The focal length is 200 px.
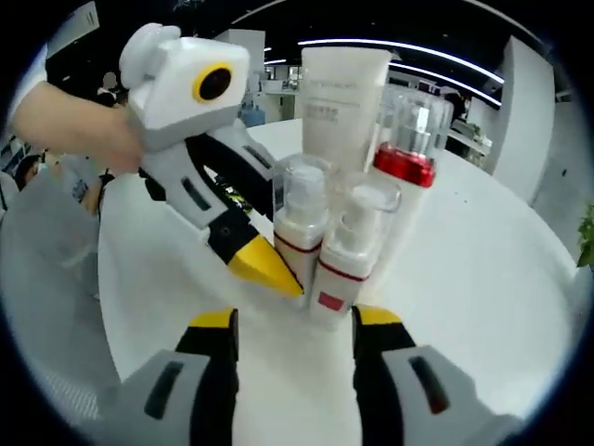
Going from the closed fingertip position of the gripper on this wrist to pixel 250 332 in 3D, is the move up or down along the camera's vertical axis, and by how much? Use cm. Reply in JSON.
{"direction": "down", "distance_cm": 3.4}

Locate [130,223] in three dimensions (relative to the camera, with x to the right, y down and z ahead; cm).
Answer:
(-26.2, 0.3, 22.7)

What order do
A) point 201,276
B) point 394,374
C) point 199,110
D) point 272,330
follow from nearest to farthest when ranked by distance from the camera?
point 394,374
point 199,110
point 272,330
point 201,276

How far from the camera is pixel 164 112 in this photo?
0.07 metres

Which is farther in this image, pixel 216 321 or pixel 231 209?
pixel 231 209

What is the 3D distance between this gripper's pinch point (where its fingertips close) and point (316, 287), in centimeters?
2.4

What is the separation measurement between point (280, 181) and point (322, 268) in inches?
1.88

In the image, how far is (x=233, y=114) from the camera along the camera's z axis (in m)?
0.12

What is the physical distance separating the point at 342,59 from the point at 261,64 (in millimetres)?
4525

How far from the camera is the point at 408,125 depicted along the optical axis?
0.08 metres

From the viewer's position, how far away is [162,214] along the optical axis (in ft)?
0.81

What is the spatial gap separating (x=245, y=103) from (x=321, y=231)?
4.11m

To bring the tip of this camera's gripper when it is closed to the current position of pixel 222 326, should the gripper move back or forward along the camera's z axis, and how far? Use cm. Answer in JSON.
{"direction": "back", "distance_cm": 4.9}

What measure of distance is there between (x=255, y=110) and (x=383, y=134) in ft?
12.14

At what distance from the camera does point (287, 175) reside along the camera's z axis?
8.6 centimetres

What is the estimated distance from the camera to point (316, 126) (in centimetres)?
11.6

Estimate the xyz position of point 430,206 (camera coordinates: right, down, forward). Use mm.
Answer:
(238, -26, 284)

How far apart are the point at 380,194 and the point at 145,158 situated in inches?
5.27

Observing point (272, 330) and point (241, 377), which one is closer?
point (241, 377)

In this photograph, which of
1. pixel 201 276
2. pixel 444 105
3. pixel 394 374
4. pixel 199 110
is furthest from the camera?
pixel 201 276

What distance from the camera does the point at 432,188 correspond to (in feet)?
1.12

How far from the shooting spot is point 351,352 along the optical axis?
123 millimetres

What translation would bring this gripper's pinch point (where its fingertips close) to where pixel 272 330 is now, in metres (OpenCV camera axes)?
(-0.030, 0.032, 0.011)

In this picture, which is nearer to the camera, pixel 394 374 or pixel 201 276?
pixel 394 374

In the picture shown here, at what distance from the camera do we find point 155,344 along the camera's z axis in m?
0.11

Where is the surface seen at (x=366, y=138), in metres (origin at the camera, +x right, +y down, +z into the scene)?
(0.042, -0.050, 0.104)

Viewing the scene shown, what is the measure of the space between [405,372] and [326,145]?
126 millimetres
